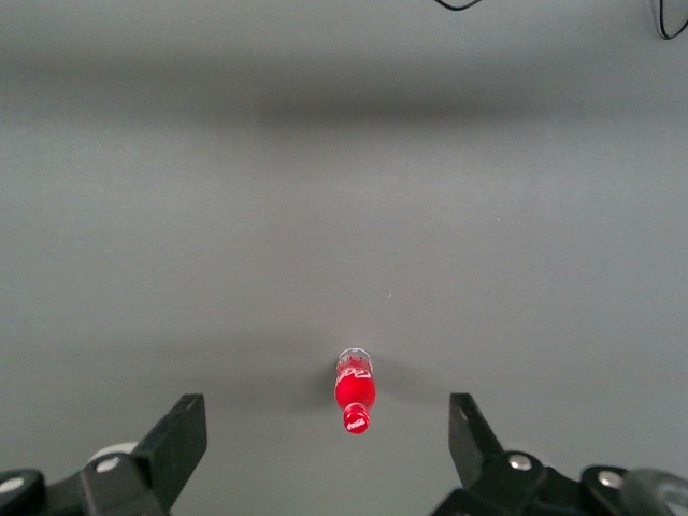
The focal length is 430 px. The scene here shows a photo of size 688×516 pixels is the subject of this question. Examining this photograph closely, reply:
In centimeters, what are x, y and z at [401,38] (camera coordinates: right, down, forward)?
(7.0, -29.8, 58.9)

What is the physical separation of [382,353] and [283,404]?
169 millimetres

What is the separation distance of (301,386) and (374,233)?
25.4 centimetres

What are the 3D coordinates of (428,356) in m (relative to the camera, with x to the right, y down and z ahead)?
(0.117, 0.152, 0.639)

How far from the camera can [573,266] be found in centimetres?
62.2

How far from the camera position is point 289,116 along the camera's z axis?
1.974 feet

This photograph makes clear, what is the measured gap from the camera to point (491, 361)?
64.0 cm

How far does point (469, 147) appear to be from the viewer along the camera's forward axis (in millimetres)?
607

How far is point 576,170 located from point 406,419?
441 mm

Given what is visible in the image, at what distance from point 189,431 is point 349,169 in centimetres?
51.5

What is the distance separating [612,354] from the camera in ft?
2.097

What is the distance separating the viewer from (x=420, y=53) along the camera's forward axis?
1.943 feet

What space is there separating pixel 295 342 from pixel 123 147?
371 millimetres

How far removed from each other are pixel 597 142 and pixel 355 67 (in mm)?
356

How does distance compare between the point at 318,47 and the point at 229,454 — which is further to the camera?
the point at 229,454

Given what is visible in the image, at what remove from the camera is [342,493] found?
671 mm

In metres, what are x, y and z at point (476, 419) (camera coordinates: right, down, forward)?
(0.036, 0.046, 0.121)

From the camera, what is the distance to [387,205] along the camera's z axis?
0.616 meters

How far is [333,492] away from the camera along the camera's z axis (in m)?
0.671
